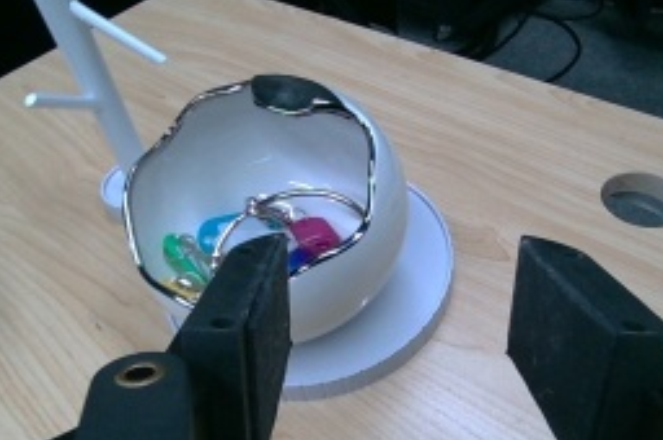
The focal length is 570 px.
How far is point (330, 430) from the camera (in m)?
0.273
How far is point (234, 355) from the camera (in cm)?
7.4
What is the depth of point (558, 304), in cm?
8.9
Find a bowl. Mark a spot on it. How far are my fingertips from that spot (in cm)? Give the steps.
Where the fingertips would meet: at (400, 293), depth ≈ 11.2 cm
Bowl: at (270, 161), depth ≈ 32.0 cm
Ahead = object depth - fingertip depth = 32.0 - 11.2 = 20.8 cm
Right of the fingertips ≈ -5.7 cm
Down from the fingertips ≈ -6.3 cm
Distance = √(ahead² + right² + down²) = √(20.8² + (-5.7)² + (-6.3)²) = 22.5 cm
